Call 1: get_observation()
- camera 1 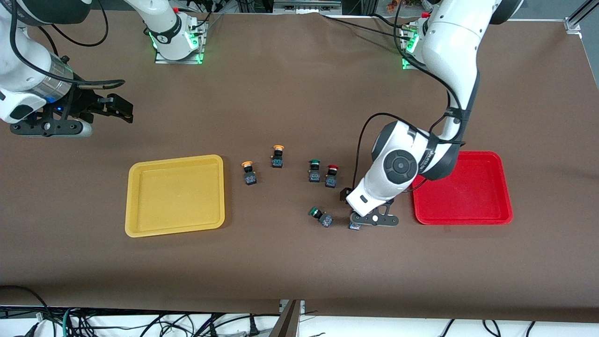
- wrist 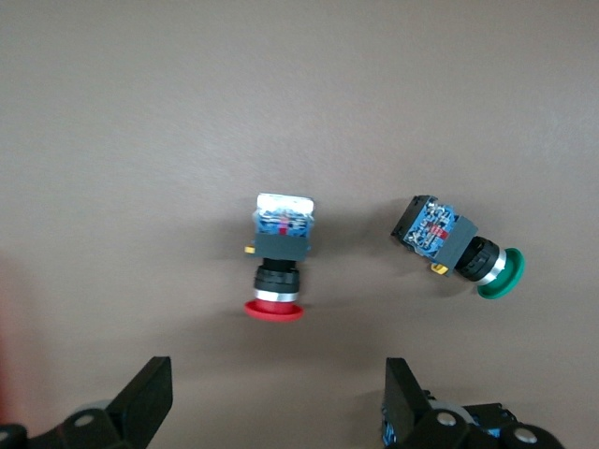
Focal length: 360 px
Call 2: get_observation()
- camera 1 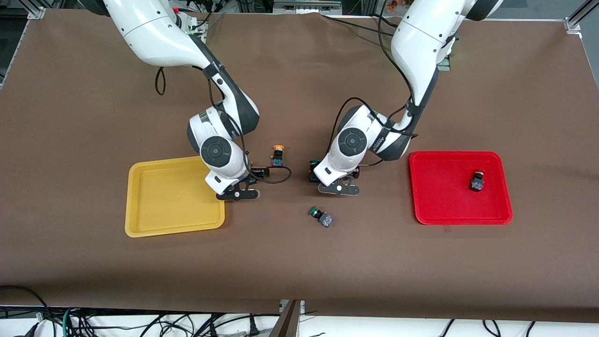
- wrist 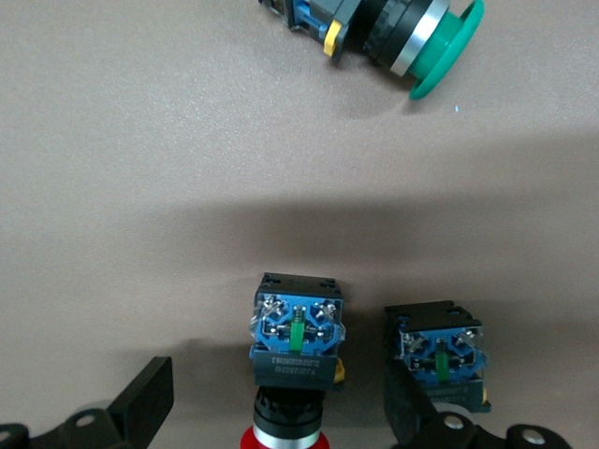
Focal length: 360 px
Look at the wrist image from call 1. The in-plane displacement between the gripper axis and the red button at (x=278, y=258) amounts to 0.00 m left and 0.04 m up.
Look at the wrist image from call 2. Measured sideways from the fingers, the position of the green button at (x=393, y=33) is 0.04 m right.
